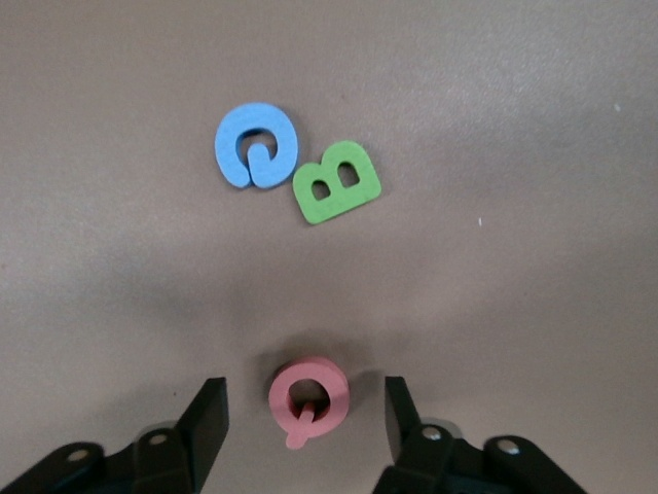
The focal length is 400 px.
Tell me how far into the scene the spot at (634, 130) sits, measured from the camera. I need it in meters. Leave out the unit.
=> 0.151
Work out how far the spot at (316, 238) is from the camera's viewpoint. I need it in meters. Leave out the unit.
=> 0.160
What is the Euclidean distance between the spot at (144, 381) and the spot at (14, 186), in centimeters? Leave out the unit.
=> 9.6
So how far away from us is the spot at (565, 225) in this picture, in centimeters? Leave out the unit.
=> 15.6
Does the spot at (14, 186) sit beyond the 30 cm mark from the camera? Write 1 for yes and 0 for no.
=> 0
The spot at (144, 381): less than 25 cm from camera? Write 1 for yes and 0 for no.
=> 1
